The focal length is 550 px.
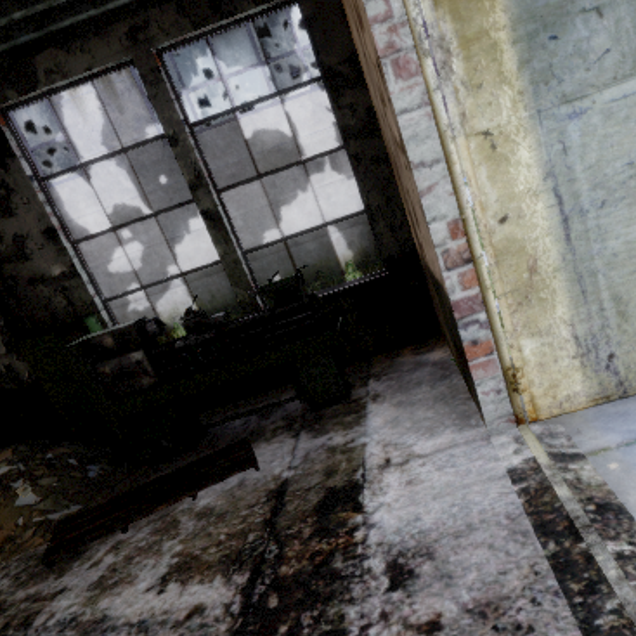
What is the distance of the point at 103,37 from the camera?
7.10m

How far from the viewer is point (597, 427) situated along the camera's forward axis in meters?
3.94

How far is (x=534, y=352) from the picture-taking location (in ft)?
13.1

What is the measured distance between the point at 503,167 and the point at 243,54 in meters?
24.7

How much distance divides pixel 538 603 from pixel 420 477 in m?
1.65

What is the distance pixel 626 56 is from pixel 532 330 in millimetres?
1799

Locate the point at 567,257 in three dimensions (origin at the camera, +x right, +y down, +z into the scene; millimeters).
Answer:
(1773, -420, 3808)

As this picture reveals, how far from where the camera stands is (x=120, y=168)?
17487mm

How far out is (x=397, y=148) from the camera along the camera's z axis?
476 centimetres

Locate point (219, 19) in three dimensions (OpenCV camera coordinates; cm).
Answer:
(-100, -318, 692)

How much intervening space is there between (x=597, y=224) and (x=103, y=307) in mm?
6301

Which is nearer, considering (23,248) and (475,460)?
(475,460)

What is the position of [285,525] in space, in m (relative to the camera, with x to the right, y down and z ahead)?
(-0.24, 1.60, 4.13)

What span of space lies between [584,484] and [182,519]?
3.43 metres

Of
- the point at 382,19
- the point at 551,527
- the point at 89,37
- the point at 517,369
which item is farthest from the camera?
the point at 89,37

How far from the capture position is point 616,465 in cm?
339

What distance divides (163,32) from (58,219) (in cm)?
256

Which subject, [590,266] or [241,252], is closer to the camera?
[590,266]

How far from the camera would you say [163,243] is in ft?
58.5

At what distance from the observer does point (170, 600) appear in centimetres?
376

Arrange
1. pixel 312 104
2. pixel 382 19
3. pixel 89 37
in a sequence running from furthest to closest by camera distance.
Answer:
pixel 312 104 → pixel 89 37 → pixel 382 19

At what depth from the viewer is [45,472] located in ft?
21.6

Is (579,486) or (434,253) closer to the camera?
(579,486)
